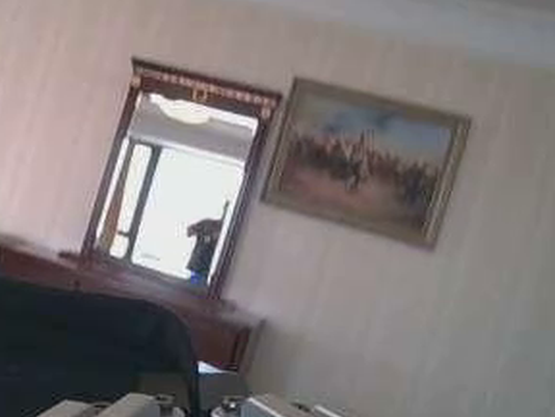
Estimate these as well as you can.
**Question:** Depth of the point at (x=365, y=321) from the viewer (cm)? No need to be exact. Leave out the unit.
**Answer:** 343

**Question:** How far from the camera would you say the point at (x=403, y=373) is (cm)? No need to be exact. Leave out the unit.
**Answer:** 340

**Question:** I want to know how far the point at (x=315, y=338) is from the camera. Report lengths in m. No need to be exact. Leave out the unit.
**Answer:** 3.45

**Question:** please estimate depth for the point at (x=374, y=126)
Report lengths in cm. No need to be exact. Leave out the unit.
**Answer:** 347

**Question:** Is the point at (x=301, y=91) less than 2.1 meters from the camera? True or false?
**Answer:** false

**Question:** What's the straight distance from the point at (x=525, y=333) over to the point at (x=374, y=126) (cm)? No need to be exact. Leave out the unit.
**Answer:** 108

